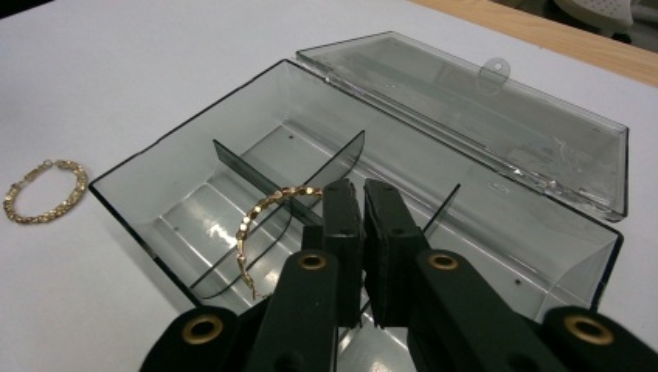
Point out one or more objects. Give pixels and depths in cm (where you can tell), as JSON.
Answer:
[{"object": "gold chain", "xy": [247, 227]}, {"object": "open box", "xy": [193, 166], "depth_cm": 18.5}]

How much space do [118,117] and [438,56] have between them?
24.4 centimetres

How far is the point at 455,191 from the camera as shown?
16.3 cm

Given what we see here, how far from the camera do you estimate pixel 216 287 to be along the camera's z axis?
161 mm

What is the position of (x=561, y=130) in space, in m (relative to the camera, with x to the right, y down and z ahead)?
(0.152, -0.036, 0.218)

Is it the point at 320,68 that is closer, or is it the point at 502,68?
the point at 320,68

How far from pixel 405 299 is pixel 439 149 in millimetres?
103

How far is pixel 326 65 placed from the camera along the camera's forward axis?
195 mm

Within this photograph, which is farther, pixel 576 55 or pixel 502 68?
pixel 576 55

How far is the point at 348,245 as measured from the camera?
75 mm

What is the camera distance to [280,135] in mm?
221

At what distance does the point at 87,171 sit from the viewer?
0.678 ft

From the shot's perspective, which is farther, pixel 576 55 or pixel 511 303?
pixel 576 55

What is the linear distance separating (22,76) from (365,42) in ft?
0.90

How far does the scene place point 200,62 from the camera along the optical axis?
27.3cm

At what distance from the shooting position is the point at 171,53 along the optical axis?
28.2cm

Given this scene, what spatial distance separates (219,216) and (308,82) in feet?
0.30

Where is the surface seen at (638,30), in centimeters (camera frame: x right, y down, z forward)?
(135.7, -68.1, 147.1)
